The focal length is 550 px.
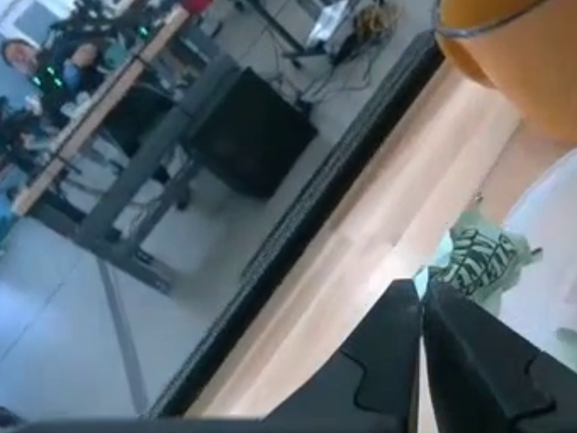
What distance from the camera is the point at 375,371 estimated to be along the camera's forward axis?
0.07m

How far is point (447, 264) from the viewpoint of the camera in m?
0.12

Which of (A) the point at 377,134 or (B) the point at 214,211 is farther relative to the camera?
(B) the point at 214,211

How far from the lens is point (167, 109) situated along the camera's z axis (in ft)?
9.47

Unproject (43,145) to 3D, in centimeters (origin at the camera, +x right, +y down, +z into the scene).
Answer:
(-125.6, -37.3, 306.3)

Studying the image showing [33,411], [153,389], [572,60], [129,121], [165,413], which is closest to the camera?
[572,60]

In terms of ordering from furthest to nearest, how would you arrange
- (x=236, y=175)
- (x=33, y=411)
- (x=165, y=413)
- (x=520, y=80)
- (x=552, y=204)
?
1. (x=33, y=411)
2. (x=236, y=175)
3. (x=165, y=413)
4. (x=520, y=80)
5. (x=552, y=204)

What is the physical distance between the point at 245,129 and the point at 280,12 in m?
1.37

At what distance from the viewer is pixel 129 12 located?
122.15 inches

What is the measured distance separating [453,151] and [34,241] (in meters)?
4.28

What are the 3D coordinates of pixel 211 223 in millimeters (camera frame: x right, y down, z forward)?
(-419, 36, 3188)

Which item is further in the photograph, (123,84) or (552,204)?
(123,84)

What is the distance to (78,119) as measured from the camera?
9.519 ft

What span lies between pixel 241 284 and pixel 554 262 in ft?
1.02

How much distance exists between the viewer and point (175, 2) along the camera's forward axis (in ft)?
10.36

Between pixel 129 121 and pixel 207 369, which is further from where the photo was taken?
pixel 129 121

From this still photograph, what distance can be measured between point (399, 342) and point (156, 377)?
8.736 ft

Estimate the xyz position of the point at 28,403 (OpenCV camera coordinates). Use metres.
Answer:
(-1.580, 1.147, 3.653)

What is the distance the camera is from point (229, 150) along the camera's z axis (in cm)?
267.6

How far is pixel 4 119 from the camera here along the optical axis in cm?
320.2

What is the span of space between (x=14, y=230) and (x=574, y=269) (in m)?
4.44

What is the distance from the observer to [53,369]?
12.152 feet

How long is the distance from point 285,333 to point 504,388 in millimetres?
335
